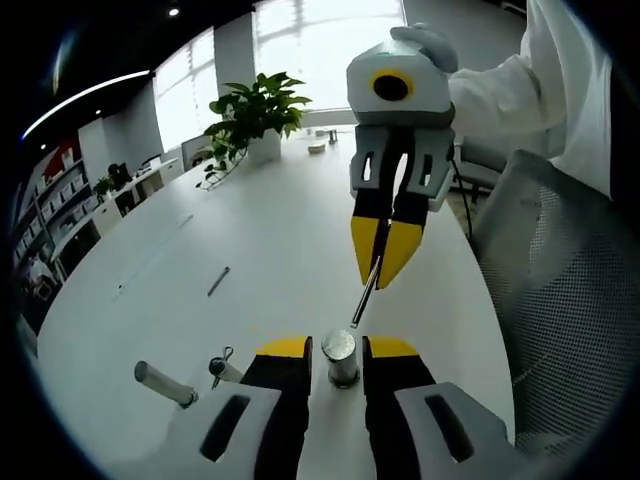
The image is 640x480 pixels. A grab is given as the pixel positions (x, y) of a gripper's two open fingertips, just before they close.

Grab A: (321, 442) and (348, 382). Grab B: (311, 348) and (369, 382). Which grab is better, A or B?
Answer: B

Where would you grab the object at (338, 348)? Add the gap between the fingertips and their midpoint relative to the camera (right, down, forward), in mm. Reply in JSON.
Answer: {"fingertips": [[332, 389], [350, 338]], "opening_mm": 42, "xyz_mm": [6, 81, 129]}

